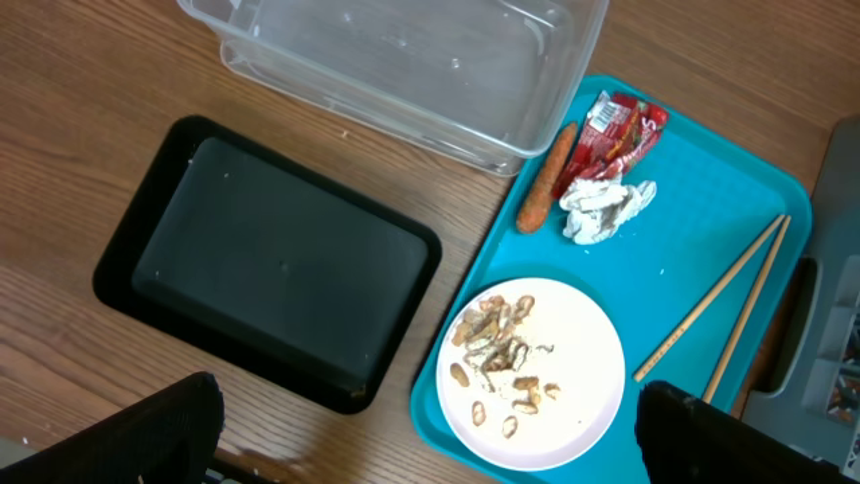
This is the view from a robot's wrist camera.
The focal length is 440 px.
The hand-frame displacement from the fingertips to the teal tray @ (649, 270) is 9.0 inches to the right, 6.1 inches down and 12.8 inches forward.
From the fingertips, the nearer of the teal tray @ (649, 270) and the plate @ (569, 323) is the plate.
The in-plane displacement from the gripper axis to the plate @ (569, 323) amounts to 5.4 inches to the right and 7.5 inches down.
